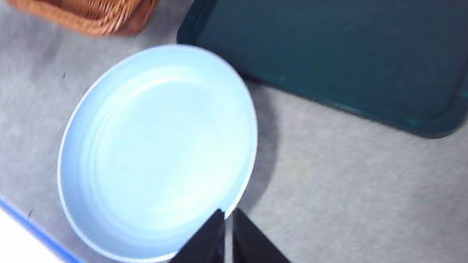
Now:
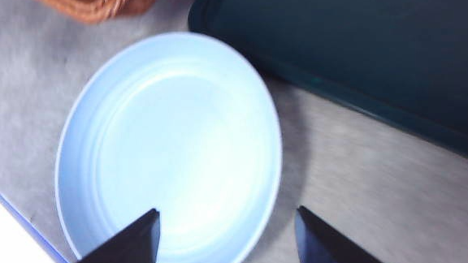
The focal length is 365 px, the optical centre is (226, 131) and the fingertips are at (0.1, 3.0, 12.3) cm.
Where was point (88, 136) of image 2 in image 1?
[87, 137]
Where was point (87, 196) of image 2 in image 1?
[86, 186]
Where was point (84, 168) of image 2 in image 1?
[83, 164]
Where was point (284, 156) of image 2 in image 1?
[259, 140]
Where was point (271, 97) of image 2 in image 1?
[248, 94]
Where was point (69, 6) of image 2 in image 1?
[77, 23]
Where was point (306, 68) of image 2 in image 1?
[275, 71]
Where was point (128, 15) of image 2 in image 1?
[124, 35]
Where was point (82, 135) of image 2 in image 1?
[81, 137]
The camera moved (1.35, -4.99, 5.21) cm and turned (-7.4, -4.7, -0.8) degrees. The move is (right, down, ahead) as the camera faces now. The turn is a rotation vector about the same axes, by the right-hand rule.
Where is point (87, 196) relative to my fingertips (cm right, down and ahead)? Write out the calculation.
Same point in image 1: (86, 186)
Lens distortion: small
With the camera's turn undone = (86, 186) rotated by (7.4, 4.7, 0.8) degrees = (120, 136)
Parallax in y = 136 - 196 = -60 px
Pixels from centre = 136 - 131 = 5 px
Depth = (focal length * move down - pixels from centre * move ahead) / parallax = (365 * (-4.99) - 5 * 5.21) / (-60) = (-1821.35 - 26.05) / (-60) = -1847.4 / (-60) = 30.8 cm
Right of the camera = (x - centre x) * depth / focal length = (87 - 226) * 30.8 / 365 = -11.7 cm
Down from the camera = (y - centre y) * depth / focal length = (196 - 131) * 30.8 / 365 = 5.5 cm
Offset = (right, down, depth) - fingertips = (-11.7, 5.5, 30.8) - (0.1, 3.0, 12.3) = (-11.8, 2.5, 18.5) cm
Would closing now pinch that exact spot? no
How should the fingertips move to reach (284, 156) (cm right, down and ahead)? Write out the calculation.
Same point in image 1: (259, 140)
Lens distortion: small
With the camera's turn undone = (259, 140) rotated by (7.4, 4.7, 0.8) degrees = (290, 93)
Parallax in y = 93 - 156 = -63 px
Pixels from centre = 93 - 131 = -38 px
Depth = (focal length * move down - pixels from centre * move ahead) / parallax = (365 * (-4.99) - (-38) * 5.21) / (-63) = (-1821.35 - (-197.98)) / (-63) = -1623.37 / (-63) = 25.8 cm
Right of the camera = (x - centre x) * depth / focal length = (284 - 226) * 25.8 / 365 = 4.1 cm
Down from the camera = (y - centre y) * depth / focal length = (156 - 131) * 25.8 / 365 = 1.8 cm
Offset = (right, down, depth) - fingertips = (4.1, 1.8, 25.8) - (0.1, 3.0, 12.3) = (4.0, -1.2, 13.5) cm
Would closing now pinch that exact spot? no
